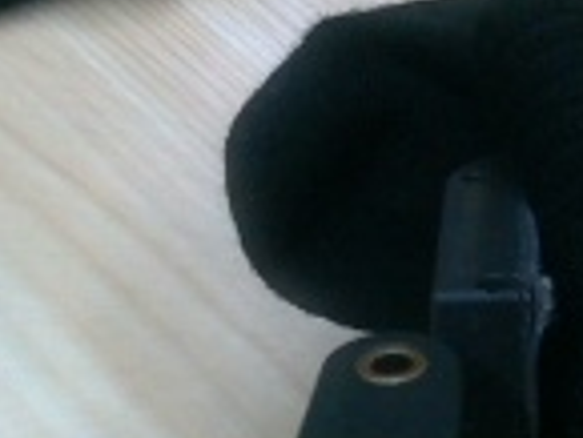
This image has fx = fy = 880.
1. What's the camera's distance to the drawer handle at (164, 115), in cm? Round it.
not in the image
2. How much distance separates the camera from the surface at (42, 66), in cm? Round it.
19
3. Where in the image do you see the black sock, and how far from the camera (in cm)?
(556, 114), 9 cm
